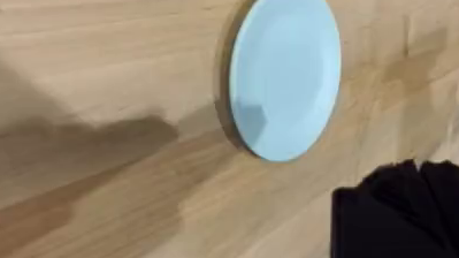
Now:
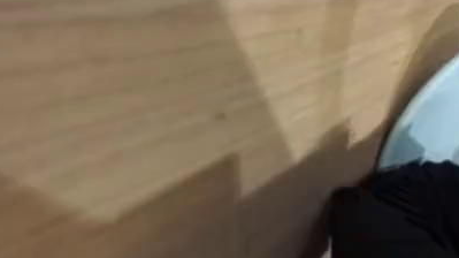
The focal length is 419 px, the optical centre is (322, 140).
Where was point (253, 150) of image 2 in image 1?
[44, 44]
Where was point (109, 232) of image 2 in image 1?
out of view
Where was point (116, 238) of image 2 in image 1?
out of view
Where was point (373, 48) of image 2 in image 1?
out of view
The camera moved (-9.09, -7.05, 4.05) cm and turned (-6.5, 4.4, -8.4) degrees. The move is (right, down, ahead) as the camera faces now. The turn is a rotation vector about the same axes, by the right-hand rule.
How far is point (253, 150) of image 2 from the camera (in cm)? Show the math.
Match in image 1: (44, 44)
Lens distortion: small
Without the rotation = (44, 44) rotated by (6.5, -4.4, 8.4) degrees = (5, -61)
Disparity in x = 5 - 253 = -248 px
Pixels from centre = 5 - 322 = -317 px
Depth = (focal length · move right - pixels from centre · move ahead) / disparity = (419 · (-9.09) - (-317) · 4.05) / (-248) = (-3808.71 - (-1283.85)) / (-248) = -2524.86 / (-248) = 10.2 cm
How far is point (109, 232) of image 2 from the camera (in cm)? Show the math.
Match in image 1: out of view, so can't triangulate
Depth ≈ 7.3 cm
